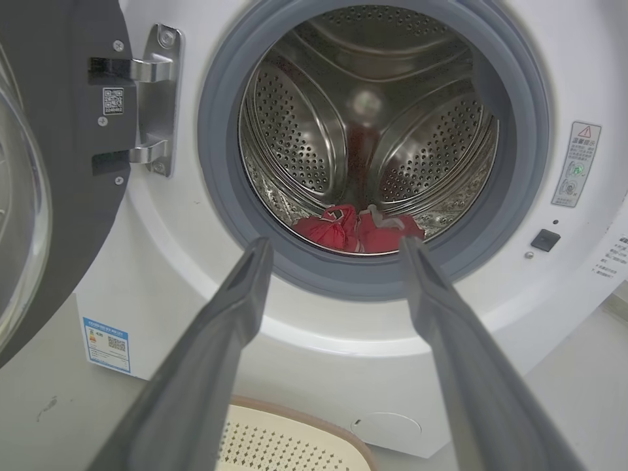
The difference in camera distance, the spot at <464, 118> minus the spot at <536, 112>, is 37.1 centimetres.
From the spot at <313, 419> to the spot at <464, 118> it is 61.1 centimetres.
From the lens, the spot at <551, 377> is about 83.9 centimetres away.
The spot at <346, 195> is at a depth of 75.2 centimetres.
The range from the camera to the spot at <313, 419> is 44.7 centimetres.
